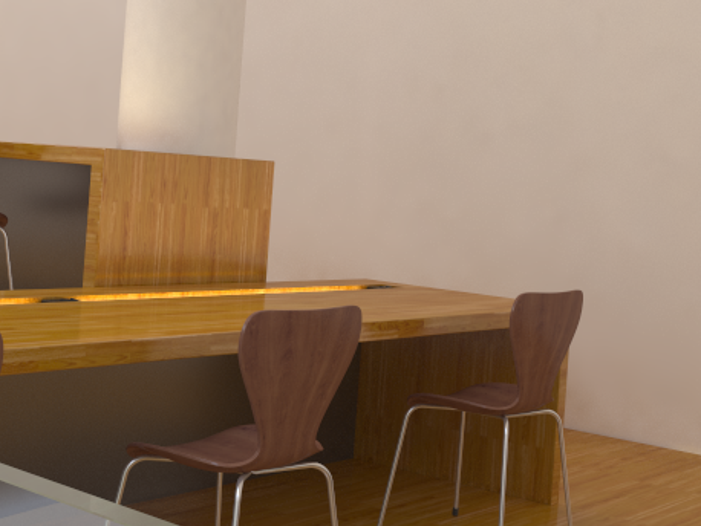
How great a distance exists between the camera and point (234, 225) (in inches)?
163

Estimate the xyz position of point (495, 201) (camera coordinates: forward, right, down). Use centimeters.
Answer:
(584, 61, -27)

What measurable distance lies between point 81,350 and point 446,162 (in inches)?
141

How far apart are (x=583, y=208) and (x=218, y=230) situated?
2043mm

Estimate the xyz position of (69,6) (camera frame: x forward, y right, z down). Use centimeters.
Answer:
(730, -154, -141)

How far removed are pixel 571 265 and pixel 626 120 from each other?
2.06 ft

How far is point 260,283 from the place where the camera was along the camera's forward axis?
418 centimetres

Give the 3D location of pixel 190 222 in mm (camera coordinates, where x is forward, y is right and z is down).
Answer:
(3967, -469, -118)

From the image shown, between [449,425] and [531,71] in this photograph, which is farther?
[531,71]

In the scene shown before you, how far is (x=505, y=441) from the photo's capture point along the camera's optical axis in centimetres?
354

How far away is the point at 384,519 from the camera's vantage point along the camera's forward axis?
392cm

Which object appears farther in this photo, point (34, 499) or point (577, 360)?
point (577, 360)

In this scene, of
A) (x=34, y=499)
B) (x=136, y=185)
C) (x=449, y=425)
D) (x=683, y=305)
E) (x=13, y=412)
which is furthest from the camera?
(x=683, y=305)

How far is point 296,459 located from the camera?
2.76 metres

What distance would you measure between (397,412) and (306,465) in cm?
180

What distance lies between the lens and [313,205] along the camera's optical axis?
6.38 metres

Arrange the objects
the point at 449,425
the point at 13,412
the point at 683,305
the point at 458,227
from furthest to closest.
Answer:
the point at 458,227 → the point at 683,305 → the point at 449,425 → the point at 13,412

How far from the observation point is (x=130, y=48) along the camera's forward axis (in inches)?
184

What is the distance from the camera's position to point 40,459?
3497mm

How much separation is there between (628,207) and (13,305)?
3.08 meters

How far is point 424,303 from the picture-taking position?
13.0ft

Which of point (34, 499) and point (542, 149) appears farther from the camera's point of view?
point (542, 149)

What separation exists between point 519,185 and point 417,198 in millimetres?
498
